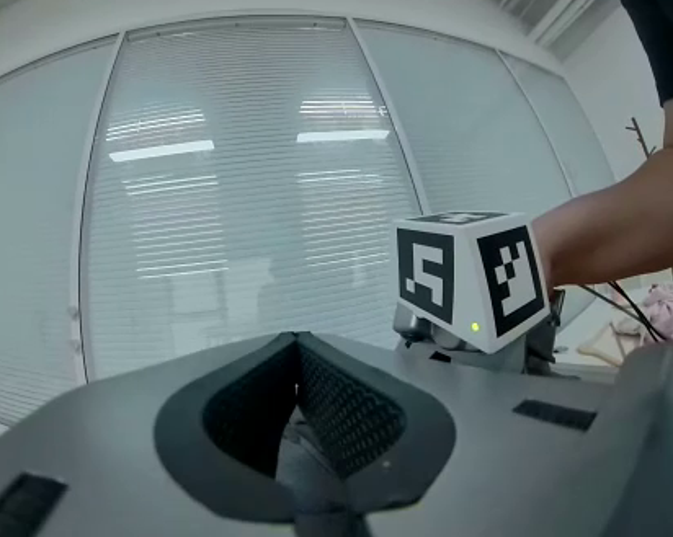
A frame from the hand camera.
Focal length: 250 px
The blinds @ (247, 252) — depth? ~66.0 cm.
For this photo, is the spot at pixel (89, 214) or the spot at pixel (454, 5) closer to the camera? The spot at pixel (89, 214).
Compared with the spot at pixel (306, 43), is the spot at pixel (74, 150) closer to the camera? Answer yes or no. Yes.
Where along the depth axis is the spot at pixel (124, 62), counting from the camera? ~54.9 cm.
